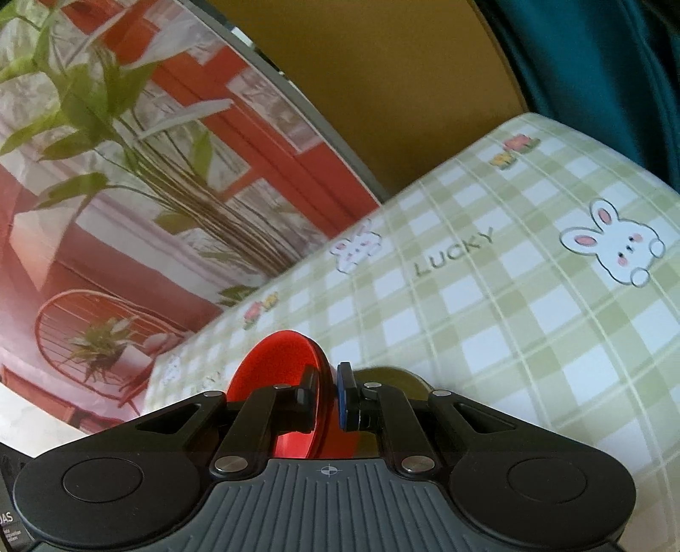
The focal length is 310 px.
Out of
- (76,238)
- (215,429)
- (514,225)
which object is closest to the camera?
(215,429)

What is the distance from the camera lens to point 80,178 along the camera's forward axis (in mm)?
378

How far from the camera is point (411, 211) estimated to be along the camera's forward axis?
1.313ft

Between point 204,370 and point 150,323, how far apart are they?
24.0cm

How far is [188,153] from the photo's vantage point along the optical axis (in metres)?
0.40

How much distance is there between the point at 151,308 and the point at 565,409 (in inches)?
27.78

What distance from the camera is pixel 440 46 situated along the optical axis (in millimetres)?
329

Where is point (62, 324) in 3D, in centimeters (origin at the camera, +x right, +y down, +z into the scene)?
(-62.7, 6.3, 56.6)

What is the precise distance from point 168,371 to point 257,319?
0.30 metres

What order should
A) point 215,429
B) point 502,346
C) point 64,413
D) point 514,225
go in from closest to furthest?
1. point 215,429
2. point 502,346
3. point 514,225
4. point 64,413

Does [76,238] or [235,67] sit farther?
[76,238]

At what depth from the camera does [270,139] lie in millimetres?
408

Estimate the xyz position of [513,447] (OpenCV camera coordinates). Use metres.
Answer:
(0.041, 0.033, 0.056)

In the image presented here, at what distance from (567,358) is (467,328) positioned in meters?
0.09

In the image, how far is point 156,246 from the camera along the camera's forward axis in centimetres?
51.0

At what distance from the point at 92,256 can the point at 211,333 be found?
28.5 cm

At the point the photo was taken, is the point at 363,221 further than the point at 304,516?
Yes

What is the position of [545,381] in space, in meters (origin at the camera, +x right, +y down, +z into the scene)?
(0.156, 0.059, 0.183)

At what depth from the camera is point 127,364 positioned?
2.382 feet

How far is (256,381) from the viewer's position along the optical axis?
22.7 cm

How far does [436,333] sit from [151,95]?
1.529ft

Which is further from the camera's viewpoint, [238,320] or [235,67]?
[238,320]

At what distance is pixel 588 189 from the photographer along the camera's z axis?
0.22 m
